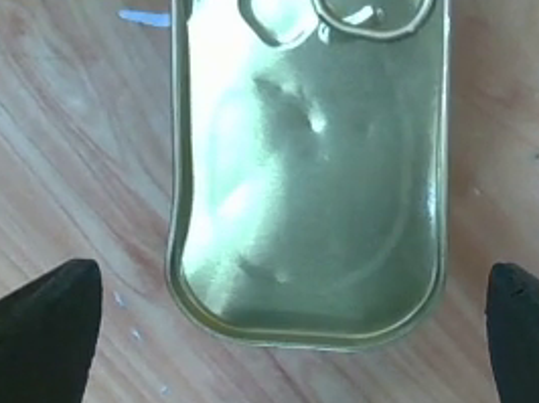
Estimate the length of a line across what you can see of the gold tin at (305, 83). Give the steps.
Physical size ≈ 5.2 cm
Edge pixels: (175, 82), (446, 85)
Size in the image = √((446 − 175)² + (85 − 82)²) = 271 px
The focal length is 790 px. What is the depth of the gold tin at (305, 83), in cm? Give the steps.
Distance = focal length × physical size / size in the image = 790 × 5.2 / 271 = 15.2 cm
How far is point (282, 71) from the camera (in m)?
0.15
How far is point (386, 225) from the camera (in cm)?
15.2
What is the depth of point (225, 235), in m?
0.15
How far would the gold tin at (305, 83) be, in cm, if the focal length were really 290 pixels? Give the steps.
Distance = focal length × physical size / size in the image = 290 × 5.2 / 271 = 5.6 cm
